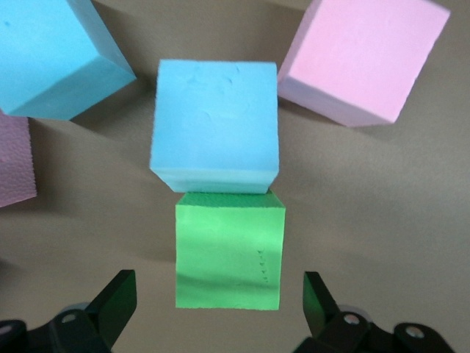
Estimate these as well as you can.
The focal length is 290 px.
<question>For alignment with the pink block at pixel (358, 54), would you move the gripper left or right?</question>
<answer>Right.</answer>
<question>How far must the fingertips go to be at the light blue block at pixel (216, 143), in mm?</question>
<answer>Roughly 85 mm.</answer>
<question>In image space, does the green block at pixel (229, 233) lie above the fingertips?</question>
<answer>Yes.</answer>
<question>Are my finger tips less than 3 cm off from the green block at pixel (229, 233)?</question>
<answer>No.</answer>
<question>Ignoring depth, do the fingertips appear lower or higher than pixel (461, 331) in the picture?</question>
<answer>Higher.</answer>
